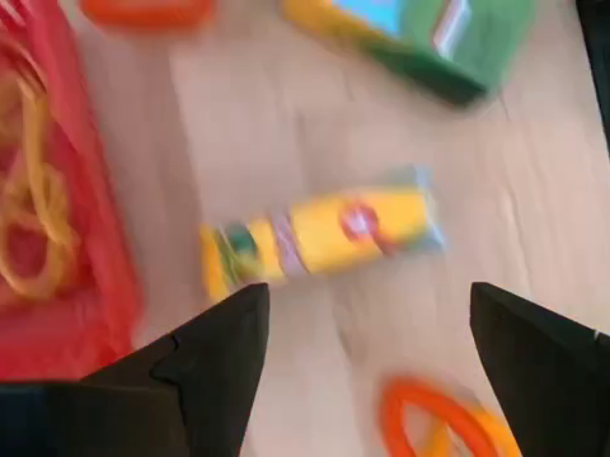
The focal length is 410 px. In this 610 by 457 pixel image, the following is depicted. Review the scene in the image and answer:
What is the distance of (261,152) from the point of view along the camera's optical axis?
0.179 metres

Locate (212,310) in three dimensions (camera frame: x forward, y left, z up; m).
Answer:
(0.089, 0.019, -0.018)

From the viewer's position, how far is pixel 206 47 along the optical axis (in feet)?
0.589

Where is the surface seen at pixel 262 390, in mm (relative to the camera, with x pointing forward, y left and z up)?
(175, 18, -68)

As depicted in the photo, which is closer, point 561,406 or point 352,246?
point 561,406

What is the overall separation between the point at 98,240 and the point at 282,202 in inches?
3.07

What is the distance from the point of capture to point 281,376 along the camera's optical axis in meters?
0.175

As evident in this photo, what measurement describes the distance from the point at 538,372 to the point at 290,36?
0.164 metres

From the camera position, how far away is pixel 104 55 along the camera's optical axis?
176 millimetres

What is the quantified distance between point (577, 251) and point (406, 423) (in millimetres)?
115

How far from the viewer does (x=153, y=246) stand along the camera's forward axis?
0.174 metres

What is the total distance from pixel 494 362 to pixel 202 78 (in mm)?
156

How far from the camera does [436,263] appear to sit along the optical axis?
0.182m

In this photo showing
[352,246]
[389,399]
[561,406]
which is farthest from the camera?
[389,399]

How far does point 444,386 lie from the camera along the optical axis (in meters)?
0.180

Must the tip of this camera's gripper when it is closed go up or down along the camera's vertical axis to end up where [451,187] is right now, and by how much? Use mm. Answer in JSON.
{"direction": "up", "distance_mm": 39}

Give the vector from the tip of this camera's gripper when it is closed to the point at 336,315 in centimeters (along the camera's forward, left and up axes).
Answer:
(7.0, 0.4, -1.8)

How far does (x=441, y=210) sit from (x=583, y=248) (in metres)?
0.075

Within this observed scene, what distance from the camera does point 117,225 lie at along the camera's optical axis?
159 millimetres

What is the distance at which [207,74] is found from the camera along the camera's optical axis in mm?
179

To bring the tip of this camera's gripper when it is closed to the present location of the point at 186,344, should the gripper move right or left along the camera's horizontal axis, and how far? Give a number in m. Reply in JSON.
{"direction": "left", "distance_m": 0.039}

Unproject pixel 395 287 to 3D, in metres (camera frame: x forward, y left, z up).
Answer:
(0.181, -0.041, -0.026)

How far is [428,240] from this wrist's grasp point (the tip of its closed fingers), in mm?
62

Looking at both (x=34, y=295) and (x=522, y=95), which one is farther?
(x=522, y=95)

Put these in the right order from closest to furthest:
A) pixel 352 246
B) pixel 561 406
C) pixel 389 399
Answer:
pixel 561 406
pixel 352 246
pixel 389 399

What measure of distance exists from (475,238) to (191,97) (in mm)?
140

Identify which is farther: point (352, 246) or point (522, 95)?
point (522, 95)
